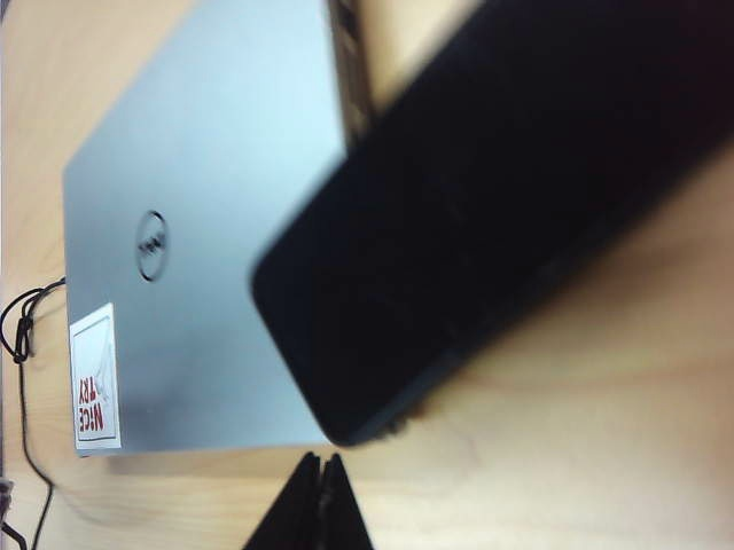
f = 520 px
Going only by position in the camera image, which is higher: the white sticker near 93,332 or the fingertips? the white sticker near 93,332
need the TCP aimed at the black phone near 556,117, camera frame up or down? up
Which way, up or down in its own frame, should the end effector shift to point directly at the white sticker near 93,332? down
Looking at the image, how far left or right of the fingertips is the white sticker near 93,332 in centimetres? 18.7 left
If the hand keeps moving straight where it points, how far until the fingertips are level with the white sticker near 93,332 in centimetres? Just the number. 21.9
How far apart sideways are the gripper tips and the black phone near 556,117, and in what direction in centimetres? 5.5 right
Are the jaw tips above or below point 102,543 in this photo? above
